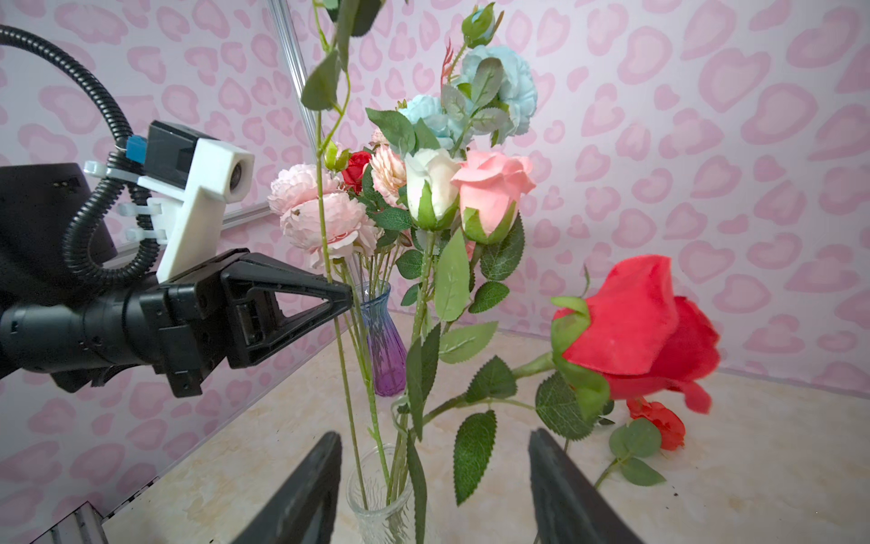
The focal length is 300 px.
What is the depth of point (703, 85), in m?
0.455
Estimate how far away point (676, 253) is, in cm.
54.9
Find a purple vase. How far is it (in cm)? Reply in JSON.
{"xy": [388, 350], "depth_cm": 63.1}
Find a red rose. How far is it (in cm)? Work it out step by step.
Pixel: (648, 342)
Endpoints: (635, 397), (656, 255)
Span in pixels = sqrt((656 - 635)^2 + (397 - 255)^2) = 144 px
Actual span: about 5.1 cm
Distance = focal length * actual span / span in pixels = 300 * 5.1 / 144 = 10.6 cm
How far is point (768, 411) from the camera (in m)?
0.471
